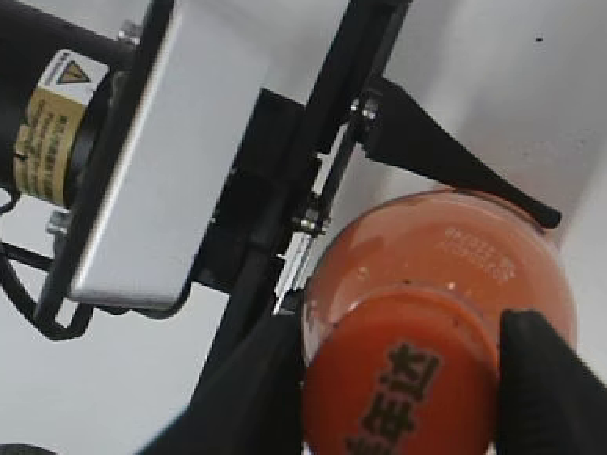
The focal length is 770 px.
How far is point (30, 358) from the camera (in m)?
0.388
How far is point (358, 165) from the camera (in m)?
0.354
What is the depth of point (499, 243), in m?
0.156
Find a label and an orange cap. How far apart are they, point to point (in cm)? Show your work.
Label: pixel (60, 99), depth: about 22.4 cm
Orange cap: pixel (402, 378), depth: about 11.0 cm
Offset in the image plane: about 11.5 cm
Depth offset = 22.4 - 11.0 = 11.4 cm
Distance = sqrt(offset in the image plane^2 + depth offset^2) = sqrt(11.5^2 + 11.4^2) = 16.2 cm
